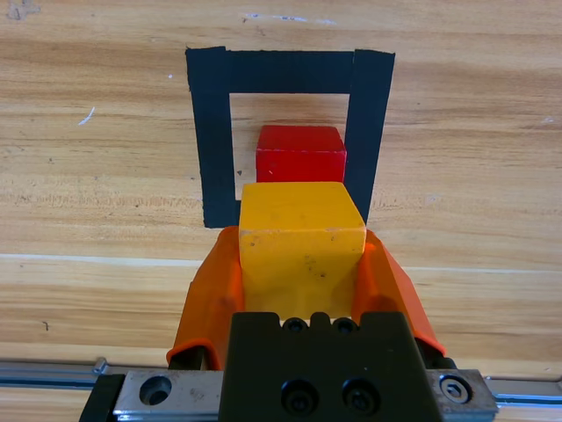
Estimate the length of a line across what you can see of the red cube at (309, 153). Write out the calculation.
Real span ~ 3.9 cm
Edges: (256, 153), (346, 154)
Span in pixels = sqrt((346 - 256)**2 + (154 - 153)**2) = 90 px
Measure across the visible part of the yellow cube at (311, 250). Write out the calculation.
Real span ~ 4.2 cm
Edges: (239, 250), (363, 250)
Span in pixels = 363 - 239 = 124 px
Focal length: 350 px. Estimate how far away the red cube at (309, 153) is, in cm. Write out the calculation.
Distance from the camera = focal length * real span / span in pixels = 350 * 3.9 / 90 = 15.2 cm
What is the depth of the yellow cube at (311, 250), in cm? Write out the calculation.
Distance from the camera = focal length * real span / span in pixels = 350 * 4.2 / 124 = 11.9 cm
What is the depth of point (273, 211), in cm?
12.1
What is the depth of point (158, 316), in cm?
26.2
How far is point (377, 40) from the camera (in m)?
0.163
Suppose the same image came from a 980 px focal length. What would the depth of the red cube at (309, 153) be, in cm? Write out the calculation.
Distance from the camera = focal length * real span / span in pixels = 980 * 3.9 / 90 = 42.5 cm
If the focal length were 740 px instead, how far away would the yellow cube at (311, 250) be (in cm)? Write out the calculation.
Distance from the camera = focal length * real span / span in pixels = 740 * 4.2 / 124 = 25.1 cm
